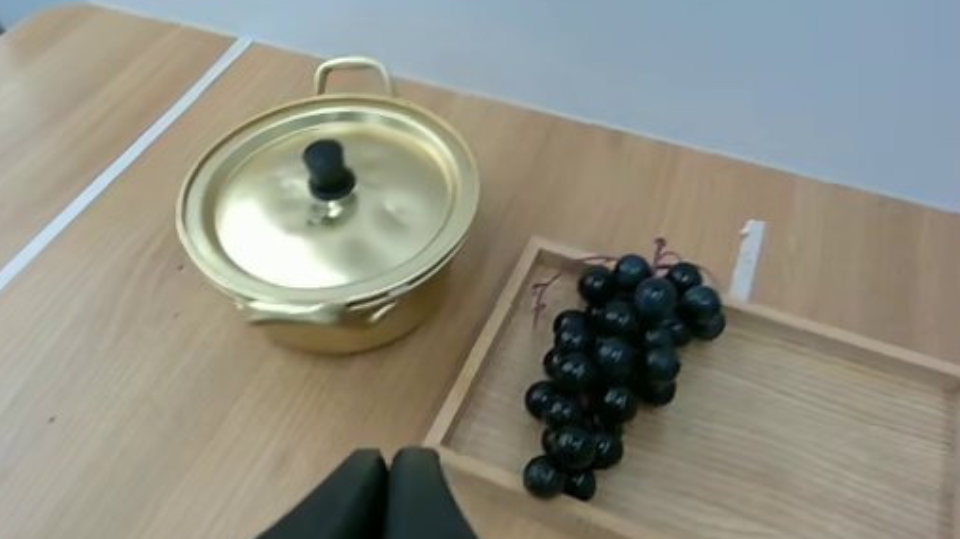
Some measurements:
the pot @ (325, 216) width, estimated - 6.5 inches
distance between the tray @ (807, 481) and the pot @ (325, 216) - 11.4 inches
the tray @ (807, 481) depth (from camera) - 14.6 inches
